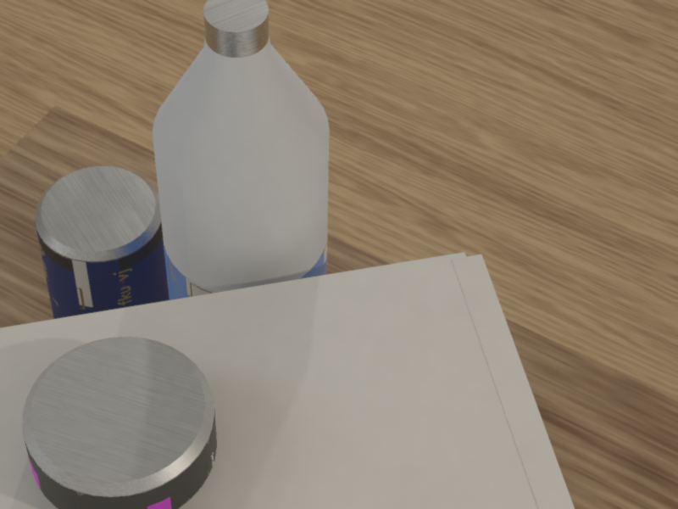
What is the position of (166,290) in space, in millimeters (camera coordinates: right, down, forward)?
(-105, 22, 972)

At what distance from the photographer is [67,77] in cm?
202.2

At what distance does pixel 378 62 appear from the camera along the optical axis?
2050 millimetres

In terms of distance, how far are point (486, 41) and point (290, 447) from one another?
1406mm

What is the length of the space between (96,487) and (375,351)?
160 mm

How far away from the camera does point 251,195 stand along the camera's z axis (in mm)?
772

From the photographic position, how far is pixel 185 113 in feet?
2.521

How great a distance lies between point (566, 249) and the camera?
1854mm

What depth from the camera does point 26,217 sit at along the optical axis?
106.7 cm

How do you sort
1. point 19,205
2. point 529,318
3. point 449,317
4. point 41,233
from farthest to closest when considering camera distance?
point 529,318 → point 19,205 → point 41,233 → point 449,317

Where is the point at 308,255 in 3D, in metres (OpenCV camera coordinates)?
(-0.016, 0.001, 0.832)

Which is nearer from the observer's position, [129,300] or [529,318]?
[129,300]

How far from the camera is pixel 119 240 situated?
91.2 cm

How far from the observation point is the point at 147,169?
1.097 metres

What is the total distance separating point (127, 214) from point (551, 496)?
0.325 metres

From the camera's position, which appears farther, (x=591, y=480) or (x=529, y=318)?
(x=529, y=318)

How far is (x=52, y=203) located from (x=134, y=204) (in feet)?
0.155

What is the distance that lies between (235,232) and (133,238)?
0.451ft

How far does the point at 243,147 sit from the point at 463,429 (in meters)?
0.169

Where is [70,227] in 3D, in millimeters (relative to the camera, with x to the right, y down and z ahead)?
(-154, -15, 917)

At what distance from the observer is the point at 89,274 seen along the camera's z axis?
0.916m

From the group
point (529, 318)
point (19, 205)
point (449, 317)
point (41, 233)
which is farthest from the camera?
point (529, 318)
